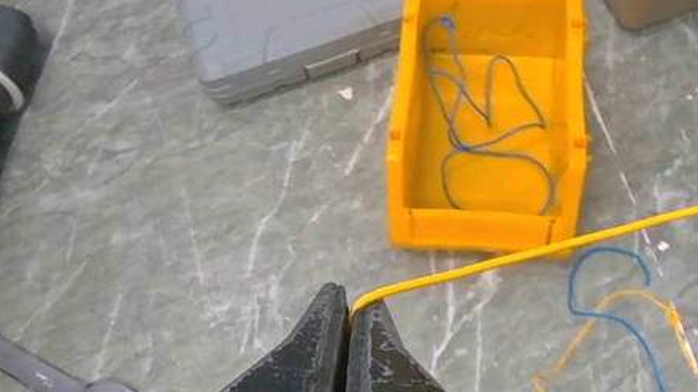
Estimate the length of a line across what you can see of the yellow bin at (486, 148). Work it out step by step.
Actual size ≈ 12.0 cm
Edge pixels: (392, 112), (583, 119)
Size in pixels = √((583 - 392)² + (119 - 112)²) = 191 px
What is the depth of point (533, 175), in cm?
49.5
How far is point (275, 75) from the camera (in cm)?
51.7
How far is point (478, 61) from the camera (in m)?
0.531
